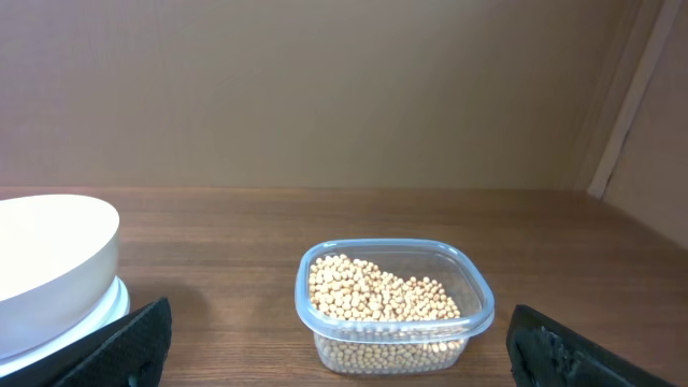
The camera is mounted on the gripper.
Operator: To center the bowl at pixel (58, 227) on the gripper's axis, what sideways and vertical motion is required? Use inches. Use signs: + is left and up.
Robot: 11.0, -4.0
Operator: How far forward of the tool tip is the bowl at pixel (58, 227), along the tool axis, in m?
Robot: 0.220
